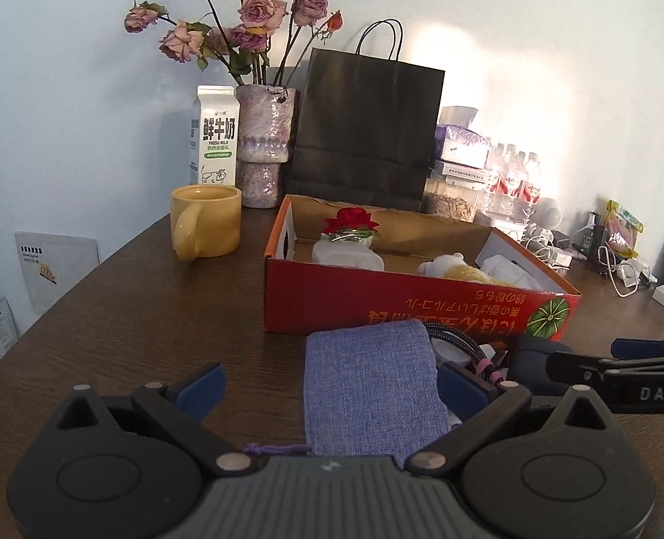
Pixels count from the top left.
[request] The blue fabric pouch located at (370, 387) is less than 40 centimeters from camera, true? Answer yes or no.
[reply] Yes
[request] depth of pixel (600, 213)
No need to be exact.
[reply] 74 centimeters
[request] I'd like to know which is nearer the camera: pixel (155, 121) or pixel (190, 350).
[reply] Pixel (190, 350)
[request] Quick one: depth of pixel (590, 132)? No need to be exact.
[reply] 65 centimeters
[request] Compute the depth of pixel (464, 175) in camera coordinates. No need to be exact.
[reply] 56 centimeters
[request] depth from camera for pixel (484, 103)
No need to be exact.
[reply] 64 centimeters
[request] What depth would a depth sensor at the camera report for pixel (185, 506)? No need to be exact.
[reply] 4 centimeters
